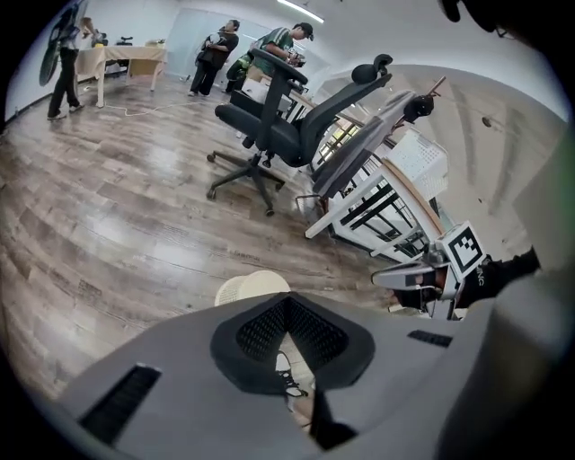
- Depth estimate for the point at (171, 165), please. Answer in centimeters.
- ~70.7 centimetres
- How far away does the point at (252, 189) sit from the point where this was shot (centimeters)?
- ~102.3 centimetres
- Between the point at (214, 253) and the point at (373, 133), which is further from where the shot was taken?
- the point at (373, 133)
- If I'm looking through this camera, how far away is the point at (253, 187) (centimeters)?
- ~104.5 centimetres
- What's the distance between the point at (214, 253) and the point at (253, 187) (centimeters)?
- ~63.3 centimetres
